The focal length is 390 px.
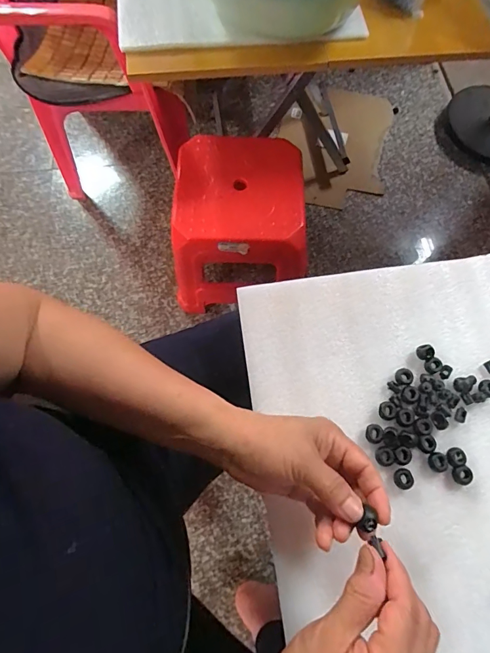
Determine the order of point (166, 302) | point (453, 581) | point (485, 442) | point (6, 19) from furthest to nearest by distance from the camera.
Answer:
point (166, 302)
point (6, 19)
point (485, 442)
point (453, 581)

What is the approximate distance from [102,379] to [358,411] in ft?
0.783

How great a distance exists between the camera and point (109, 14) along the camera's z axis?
623 millimetres

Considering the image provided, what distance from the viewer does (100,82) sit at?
78.9 centimetres

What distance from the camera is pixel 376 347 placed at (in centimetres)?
40.3

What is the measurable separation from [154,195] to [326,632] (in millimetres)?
1059

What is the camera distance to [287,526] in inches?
14.48

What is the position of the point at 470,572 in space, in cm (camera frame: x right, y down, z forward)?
(19.9, 21.3, 33.9)

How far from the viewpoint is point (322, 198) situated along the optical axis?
108.8 centimetres

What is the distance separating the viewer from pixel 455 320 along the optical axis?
1.338ft

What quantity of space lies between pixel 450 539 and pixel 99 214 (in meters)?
1.069

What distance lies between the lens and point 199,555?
813 millimetres

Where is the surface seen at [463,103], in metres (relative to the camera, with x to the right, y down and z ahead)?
(0.703, -0.718, 1.135)

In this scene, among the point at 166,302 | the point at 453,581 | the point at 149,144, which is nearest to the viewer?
the point at 453,581

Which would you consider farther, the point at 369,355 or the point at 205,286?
the point at 205,286

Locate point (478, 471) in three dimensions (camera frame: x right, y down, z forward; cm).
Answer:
(22.5, 13.8, 36.3)

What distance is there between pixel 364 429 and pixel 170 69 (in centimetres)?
56.1

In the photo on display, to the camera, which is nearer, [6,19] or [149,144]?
[6,19]

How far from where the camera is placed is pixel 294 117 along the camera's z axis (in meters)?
1.217

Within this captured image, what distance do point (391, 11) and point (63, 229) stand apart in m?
0.909

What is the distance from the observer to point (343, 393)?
39.2cm

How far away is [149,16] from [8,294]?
0.546m

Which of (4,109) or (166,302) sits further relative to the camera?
(4,109)
